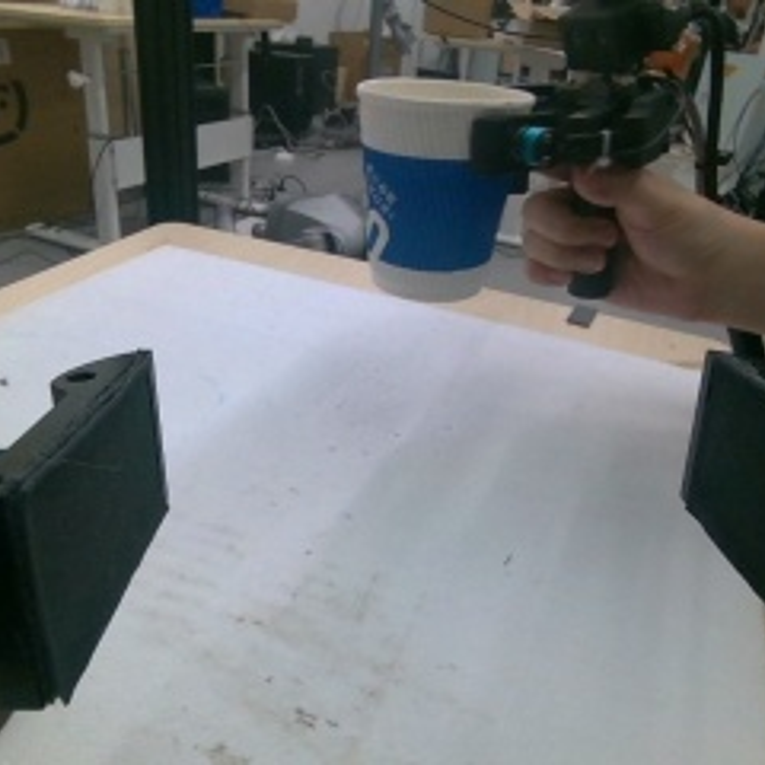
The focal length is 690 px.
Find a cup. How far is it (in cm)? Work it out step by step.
Pixel: (435, 202)
Edges: (433, 301), (447, 81)
Span in the image = sqrt((447 - 433)**2 + (301 - 81)**2) = 220 px
Actual span ~ 10.5 cm
Distance from the camera = focal length * actual span / span in the image = 690 * 10.5 / 220 = 32.9 cm
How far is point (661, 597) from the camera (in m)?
0.311
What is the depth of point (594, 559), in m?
0.330
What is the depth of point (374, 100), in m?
0.294
